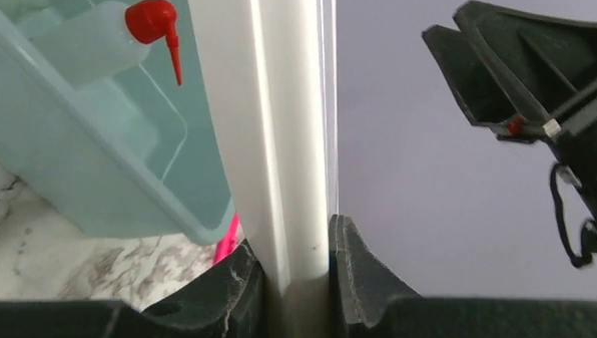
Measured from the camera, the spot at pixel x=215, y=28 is 0.08 m away.
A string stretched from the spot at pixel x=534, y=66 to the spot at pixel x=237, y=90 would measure 0.22 m.
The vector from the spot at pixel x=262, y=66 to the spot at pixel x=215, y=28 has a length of 0.01 m.
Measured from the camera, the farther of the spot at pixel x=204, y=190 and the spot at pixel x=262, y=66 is the spot at pixel x=204, y=190.
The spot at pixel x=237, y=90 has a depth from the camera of 0.08 m.
